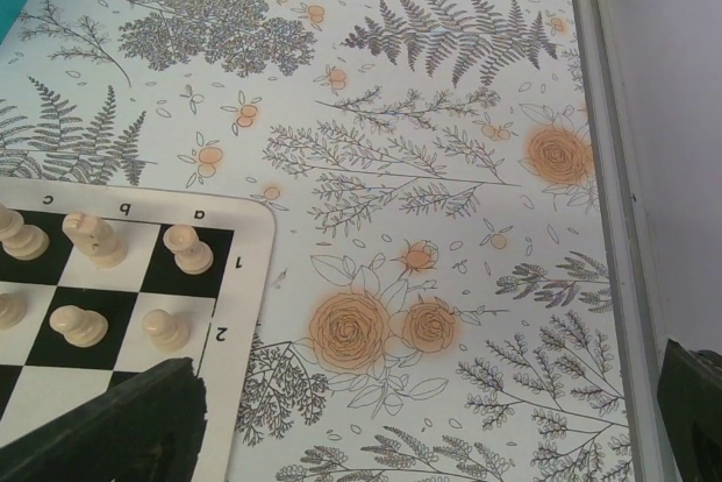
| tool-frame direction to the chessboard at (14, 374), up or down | Down. |
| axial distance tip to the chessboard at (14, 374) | 0.089 m. |
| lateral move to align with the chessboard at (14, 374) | 0.189 m left. |
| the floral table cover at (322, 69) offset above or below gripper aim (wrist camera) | 0.013 m up. |
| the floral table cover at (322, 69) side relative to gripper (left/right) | Left. |
